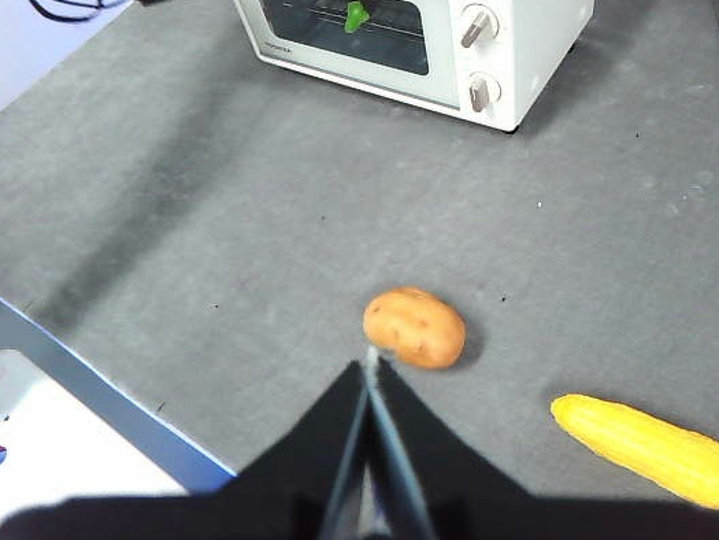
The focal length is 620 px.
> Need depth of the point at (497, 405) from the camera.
Roughly 51.1 cm.
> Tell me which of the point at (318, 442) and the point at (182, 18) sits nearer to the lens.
The point at (318, 442) is in front.
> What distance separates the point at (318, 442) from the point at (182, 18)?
Roughly 95.8 cm in a straight line.
